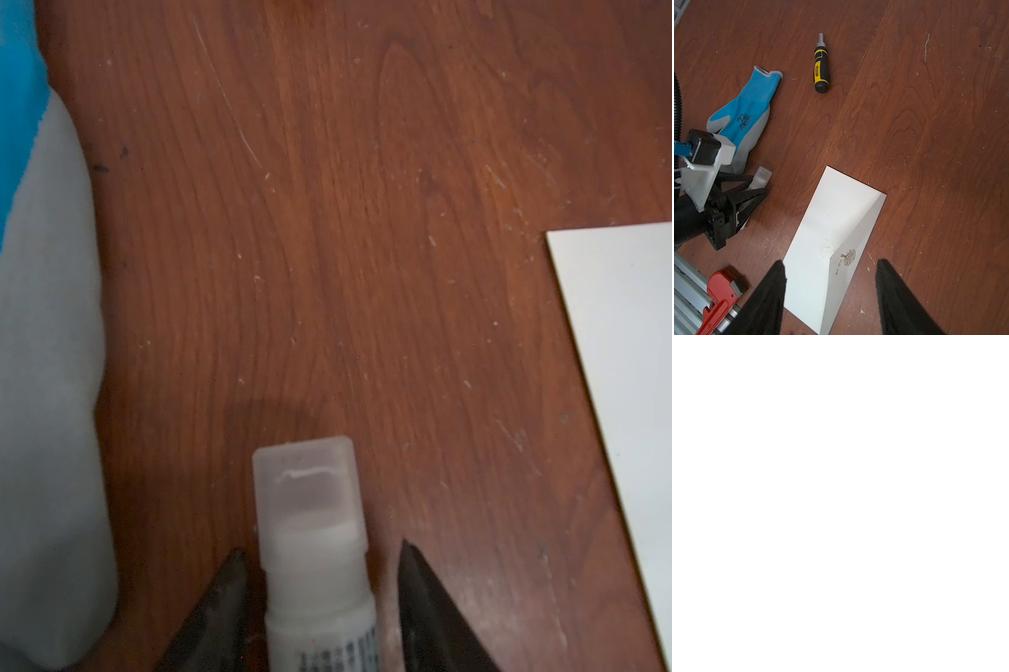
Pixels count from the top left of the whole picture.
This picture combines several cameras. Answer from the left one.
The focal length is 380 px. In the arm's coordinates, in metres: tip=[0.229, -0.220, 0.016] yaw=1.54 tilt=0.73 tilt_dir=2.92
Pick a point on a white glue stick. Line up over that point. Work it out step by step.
White glue stick: at (307, 525)
Going straight down, the gripper lands at: (322, 569)
Gap right in the image ≈ -0.005 m
Gap up in the image ≈ 0.012 m
Image right, in the arm's axes = (cos(yaw), sin(yaw)) = (cos(1.54), sin(1.54)) = (0.031, 1.000)
Image up, in the arm's axes = (-sin(yaw), cos(yaw)) = (-1.000, 0.031)
Move = gap right * image right + gap up * image up = -0.005 * (0.031, 1.000) + 0.012 * (-1.000, 0.031) = (-0.012, -0.005) m
Target = tip + move = (0.229, -0.220) + (-0.012, -0.005) = (0.217, -0.225) m
Length of the move = sqrt((-0.012)^2 + (-0.005)^2) = 0.013 m
Lined up to begin with (within 0.02 m)? 0.013 < 0.02, so yes
